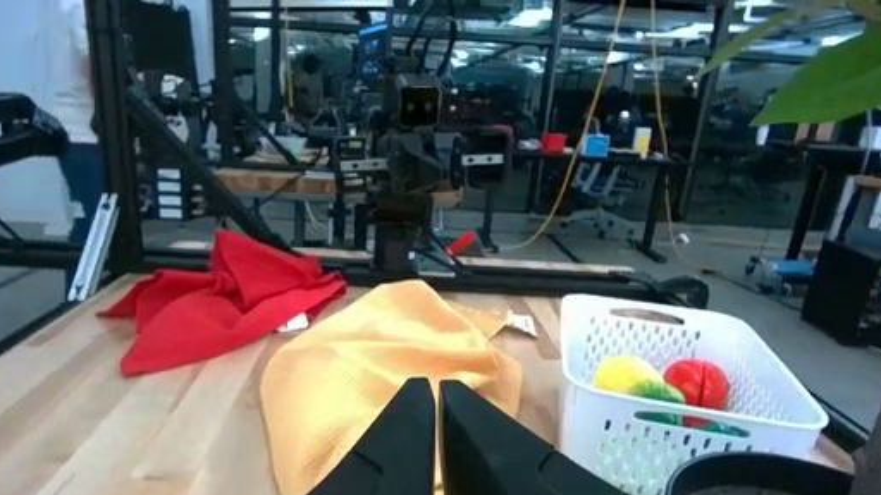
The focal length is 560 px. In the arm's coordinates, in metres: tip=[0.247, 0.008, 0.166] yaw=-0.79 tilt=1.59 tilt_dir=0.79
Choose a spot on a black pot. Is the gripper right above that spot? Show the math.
Black pot: pixel (763, 471)
Going straight down, the gripper lands: below the picture
Gap right in the picture ≈ 0.164 m
Gap up in the picture ≈ 0.118 m
Picture right, in the arm's axes = (cos(yaw), sin(yaw)) = (cos(-0.79), sin(-0.79)) = (0.704, -0.710)
Picture up, in the arm's axes = (-sin(yaw), cos(yaw)) = (0.710, 0.704)
Move = gap right × picture right + gap up × picture up = 0.164 × (0.704, -0.710) + 0.118 × (0.710, 0.704) = (0.199, -0.033) m
Target = tip + move = (0.247, 0.008) + (0.199, -0.033) = (0.446, -0.025) m
Distance to move = √(0.199² + (-0.033)²) = 0.202 m
Lined up (within 0.02 m)? 0.202 ≥ 0.02, so no
